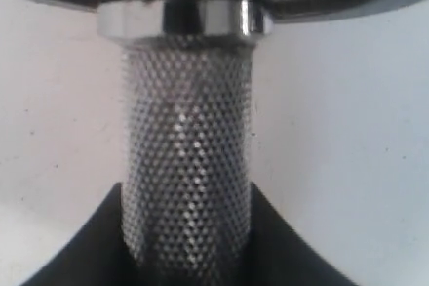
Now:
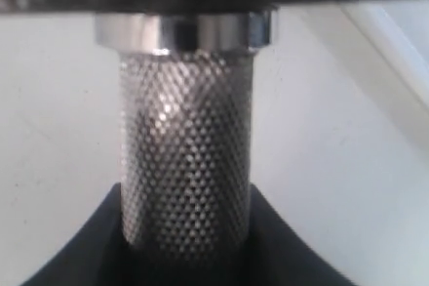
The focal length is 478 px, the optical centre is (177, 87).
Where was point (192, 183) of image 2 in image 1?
moved
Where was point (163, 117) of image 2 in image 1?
moved
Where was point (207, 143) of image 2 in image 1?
moved
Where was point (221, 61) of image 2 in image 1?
moved
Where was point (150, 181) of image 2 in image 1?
moved
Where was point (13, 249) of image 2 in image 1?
[35, 22]
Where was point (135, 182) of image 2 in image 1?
moved
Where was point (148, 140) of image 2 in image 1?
moved
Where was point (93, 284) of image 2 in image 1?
on the gripper
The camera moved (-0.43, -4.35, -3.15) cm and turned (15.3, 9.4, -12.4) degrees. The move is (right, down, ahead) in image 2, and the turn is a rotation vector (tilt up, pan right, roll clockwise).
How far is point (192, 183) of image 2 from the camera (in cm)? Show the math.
In image 1: it moved, so can't triangulate
Estimated depth: about 8.2 cm
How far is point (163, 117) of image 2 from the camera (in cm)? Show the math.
In image 1: it moved, so can't triangulate
Estimated depth: about 8.1 cm
